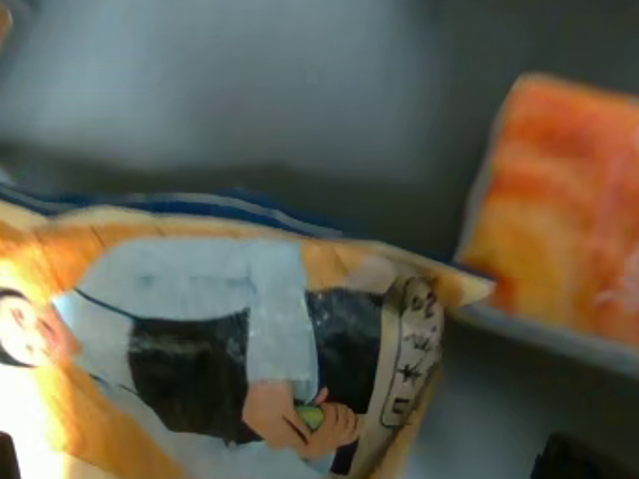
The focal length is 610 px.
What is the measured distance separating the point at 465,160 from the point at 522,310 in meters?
0.047

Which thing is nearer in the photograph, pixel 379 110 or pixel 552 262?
pixel 552 262

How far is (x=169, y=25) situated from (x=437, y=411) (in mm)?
125

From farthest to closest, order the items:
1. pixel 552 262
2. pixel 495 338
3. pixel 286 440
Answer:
pixel 495 338 → pixel 552 262 → pixel 286 440

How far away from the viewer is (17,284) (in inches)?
4.16

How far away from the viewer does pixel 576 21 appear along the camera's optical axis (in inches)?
6.19

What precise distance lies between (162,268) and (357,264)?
0.110ft

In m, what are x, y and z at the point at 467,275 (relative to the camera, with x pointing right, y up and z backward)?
(0.028, -0.007, -0.117)

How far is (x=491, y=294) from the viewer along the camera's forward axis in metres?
0.121

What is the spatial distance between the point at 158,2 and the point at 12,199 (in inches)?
3.13

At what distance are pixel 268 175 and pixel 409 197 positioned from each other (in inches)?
1.43

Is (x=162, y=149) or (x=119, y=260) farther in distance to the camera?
(x=162, y=149)

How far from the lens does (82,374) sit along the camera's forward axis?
0.102 meters

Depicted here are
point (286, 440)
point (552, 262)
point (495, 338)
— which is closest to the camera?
point (286, 440)

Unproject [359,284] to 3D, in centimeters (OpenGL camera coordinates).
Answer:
(0.6, -0.8, -10.2)

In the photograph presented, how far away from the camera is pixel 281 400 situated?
0.314 ft

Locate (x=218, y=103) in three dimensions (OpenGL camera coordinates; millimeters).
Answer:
(-28, 37, -162)

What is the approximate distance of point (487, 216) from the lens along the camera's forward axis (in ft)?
0.411

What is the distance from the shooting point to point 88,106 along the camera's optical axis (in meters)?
0.162

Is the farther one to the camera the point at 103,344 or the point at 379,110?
the point at 379,110

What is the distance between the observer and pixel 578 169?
0.124 m

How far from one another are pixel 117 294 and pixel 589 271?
0.290 ft

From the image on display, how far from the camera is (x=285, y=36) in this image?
166mm
